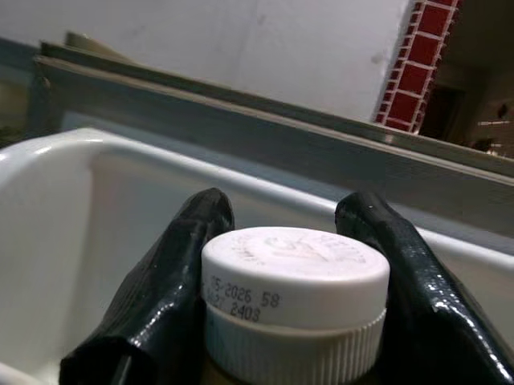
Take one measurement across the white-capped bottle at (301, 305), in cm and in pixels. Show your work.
Physical span ≈ 3.2 cm
Edges: (206, 305), (385, 305)
Span in the image = 385 - 206 = 179 px
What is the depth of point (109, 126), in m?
0.210
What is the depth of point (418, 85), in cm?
56.0
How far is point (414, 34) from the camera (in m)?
0.550
